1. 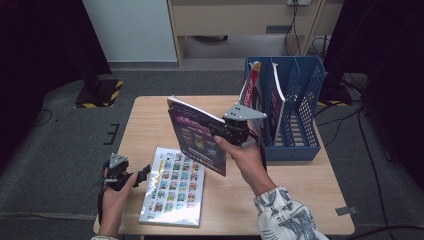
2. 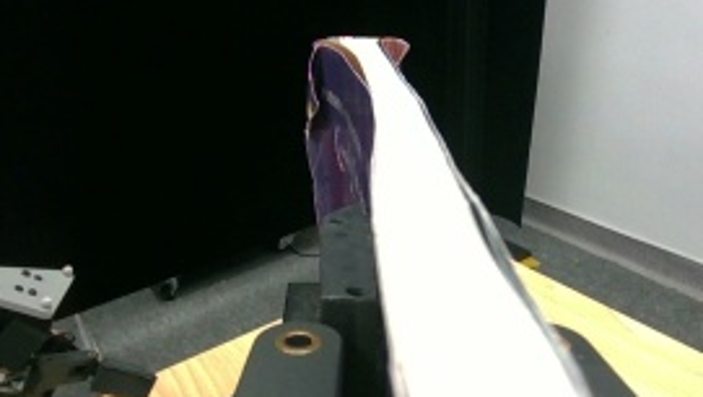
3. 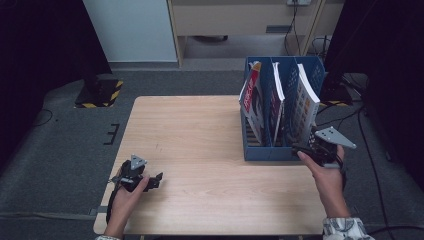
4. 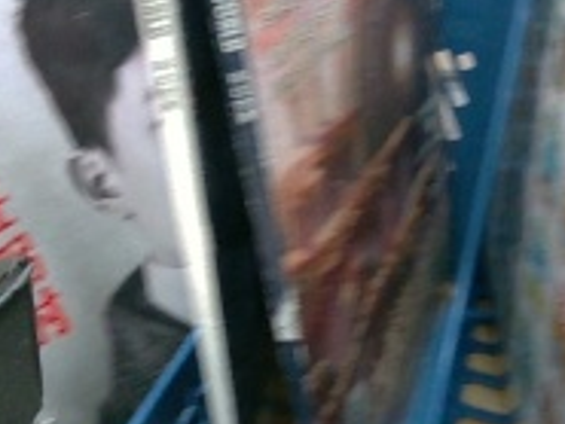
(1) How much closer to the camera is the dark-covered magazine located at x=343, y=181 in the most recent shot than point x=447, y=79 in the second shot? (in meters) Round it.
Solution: 1.4 meters
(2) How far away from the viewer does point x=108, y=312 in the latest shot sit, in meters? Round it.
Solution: 0.2 meters
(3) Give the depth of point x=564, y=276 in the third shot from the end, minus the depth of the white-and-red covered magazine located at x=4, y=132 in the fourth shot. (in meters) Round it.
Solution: 1.4 meters
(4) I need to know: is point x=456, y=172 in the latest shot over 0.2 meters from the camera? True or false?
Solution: true
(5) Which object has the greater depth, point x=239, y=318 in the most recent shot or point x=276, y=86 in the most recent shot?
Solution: point x=239, y=318 in the most recent shot
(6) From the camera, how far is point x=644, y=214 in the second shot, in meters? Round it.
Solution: 1.6 meters
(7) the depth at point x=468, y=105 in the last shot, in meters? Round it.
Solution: 0.3 meters
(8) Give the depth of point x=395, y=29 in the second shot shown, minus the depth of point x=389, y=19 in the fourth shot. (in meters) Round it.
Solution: 1.3 meters
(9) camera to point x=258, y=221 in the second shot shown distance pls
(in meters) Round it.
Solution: 1.6 meters
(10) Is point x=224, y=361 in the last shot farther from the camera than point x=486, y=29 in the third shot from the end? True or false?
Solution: false
